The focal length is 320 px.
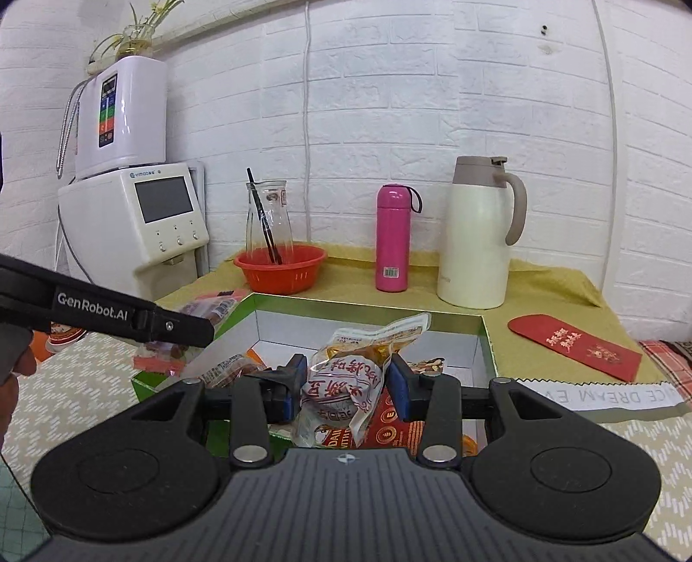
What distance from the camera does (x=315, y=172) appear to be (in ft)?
2.19

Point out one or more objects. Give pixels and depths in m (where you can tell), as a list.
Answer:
- red envelope (575, 346): 0.369 m
- white water dispenser (134, 225)
- box (368, 303)

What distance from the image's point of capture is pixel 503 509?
3.7 centimetres

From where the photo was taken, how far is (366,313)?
14.21 inches

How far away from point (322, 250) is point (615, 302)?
668 mm

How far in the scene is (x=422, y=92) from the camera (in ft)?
1.81

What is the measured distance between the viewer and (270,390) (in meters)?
0.10

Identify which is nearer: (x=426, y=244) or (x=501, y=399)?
(x=501, y=399)

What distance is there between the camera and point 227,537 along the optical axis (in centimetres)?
3.3

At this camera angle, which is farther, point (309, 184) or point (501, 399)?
point (309, 184)

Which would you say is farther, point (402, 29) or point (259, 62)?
point (259, 62)

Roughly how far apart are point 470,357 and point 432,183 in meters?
0.39

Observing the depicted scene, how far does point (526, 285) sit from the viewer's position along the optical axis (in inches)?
22.61

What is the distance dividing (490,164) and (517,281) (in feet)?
0.81

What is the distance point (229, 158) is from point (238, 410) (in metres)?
0.77

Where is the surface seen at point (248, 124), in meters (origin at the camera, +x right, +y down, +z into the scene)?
(-0.231, -0.371, 0.676)

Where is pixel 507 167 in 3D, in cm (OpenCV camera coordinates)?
(31.3, -22.2, 54.9)

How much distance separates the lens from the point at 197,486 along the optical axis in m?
0.04
